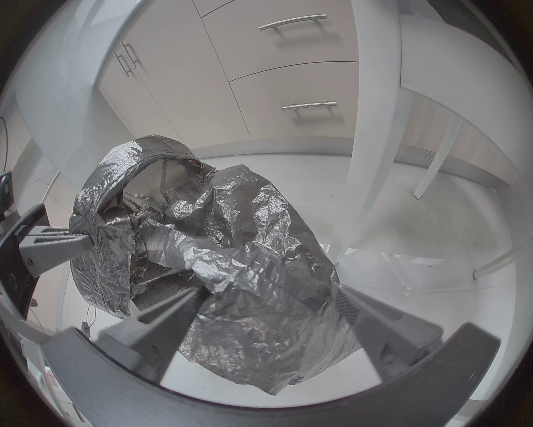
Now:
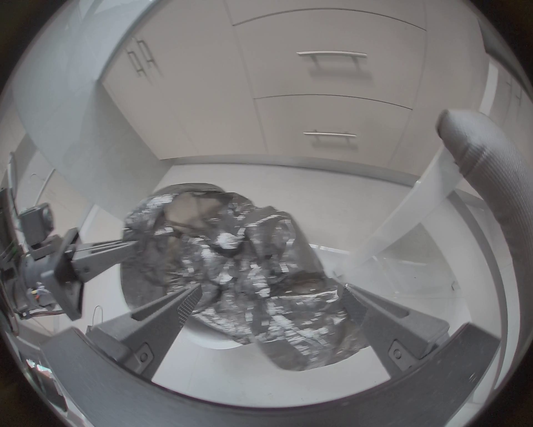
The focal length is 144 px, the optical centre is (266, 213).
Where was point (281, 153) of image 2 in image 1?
[264, 137]
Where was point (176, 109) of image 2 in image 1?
[162, 104]
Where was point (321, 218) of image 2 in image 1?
[310, 201]
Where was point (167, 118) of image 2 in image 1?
[156, 115]
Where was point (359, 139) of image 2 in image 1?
[344, 109]
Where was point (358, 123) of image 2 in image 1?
[338, 89]
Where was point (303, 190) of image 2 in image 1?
[290, 174]
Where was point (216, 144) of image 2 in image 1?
[202, 136]
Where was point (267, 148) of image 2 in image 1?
[250, 133]
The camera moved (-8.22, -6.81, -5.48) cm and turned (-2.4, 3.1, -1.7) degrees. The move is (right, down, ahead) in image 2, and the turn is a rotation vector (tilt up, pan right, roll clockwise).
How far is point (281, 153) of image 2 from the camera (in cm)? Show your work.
Match in image 1: (264, 137)
Lens distortion: too large to triangulate
Depth ≈ 52.9 cm
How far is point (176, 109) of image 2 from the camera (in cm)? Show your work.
Match in image 1: (162, 104)
Lens distortion: too large to triangulate
Depth ≈ 44.7 cm
